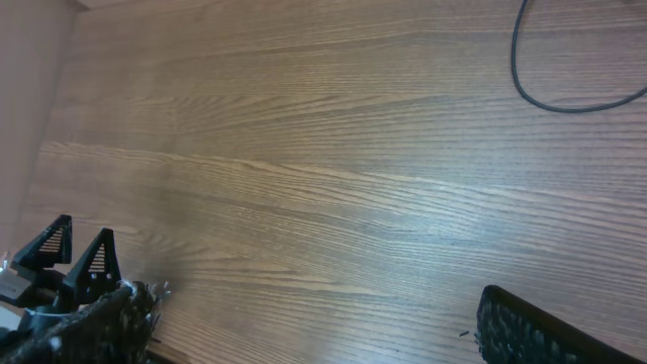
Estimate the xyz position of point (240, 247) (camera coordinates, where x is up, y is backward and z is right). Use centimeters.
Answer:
(-11.3, -55.3, -13.6)

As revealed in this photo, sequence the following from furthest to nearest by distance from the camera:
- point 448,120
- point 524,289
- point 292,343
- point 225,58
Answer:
1. point 225,58
2. point 292,343
3. point 448,120
4. point 524,289

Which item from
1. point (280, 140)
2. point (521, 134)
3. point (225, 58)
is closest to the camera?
point (521, 134)

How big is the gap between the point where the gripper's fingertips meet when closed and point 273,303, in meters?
0.449

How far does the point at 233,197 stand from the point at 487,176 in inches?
15.85

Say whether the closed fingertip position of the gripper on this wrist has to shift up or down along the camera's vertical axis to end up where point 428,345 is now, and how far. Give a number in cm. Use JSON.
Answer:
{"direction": "down", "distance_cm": 17.3}

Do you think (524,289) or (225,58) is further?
(225,58)

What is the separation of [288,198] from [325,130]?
0.124m

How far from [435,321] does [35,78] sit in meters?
1.103

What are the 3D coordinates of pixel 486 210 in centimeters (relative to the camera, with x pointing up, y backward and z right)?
(-3.8, -41.2, 20.9)

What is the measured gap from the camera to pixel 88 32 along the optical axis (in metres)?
0.879

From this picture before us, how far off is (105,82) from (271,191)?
57.9 centimetres

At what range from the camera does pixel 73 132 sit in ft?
2.693

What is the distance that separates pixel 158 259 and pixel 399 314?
1.506 feet

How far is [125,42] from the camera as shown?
800mm

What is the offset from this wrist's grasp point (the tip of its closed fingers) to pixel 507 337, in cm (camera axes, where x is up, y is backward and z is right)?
(-0.4, 1.4, 4.7)

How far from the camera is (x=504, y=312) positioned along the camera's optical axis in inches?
3.20

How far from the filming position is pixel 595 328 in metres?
0.349

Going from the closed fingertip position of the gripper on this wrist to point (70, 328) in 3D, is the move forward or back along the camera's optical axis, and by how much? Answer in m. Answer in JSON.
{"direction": "back", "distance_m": 0.029}

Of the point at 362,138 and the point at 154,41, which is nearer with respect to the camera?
the point at 362,138

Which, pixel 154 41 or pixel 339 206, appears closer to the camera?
pixel 339 206

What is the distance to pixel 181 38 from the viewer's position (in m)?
0.716

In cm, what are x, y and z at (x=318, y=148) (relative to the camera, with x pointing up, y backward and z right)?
(5.1, -52.6, -0.3)

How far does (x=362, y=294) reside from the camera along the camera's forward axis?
45.6cm

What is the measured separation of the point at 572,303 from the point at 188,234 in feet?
1.899

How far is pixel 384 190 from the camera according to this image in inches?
18.49

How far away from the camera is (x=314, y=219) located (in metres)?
0.505
